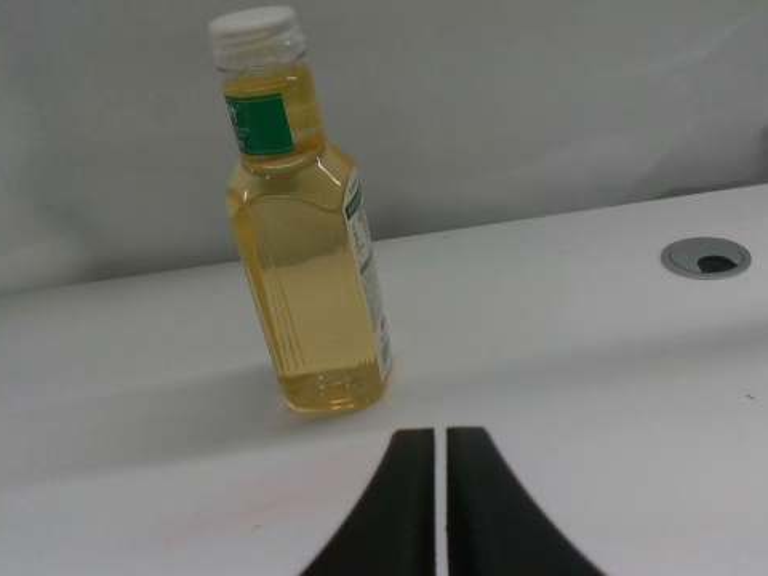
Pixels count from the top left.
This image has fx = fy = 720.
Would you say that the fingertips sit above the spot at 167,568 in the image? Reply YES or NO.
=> YES.
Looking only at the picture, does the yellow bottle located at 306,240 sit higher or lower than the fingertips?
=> In the picture, the yellow bottle located at 306,240 appears higher than the fingertips.
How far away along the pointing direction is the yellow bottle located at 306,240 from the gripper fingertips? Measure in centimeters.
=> 21.6 centimeters more.
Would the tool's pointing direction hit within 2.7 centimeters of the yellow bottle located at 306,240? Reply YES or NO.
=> NO
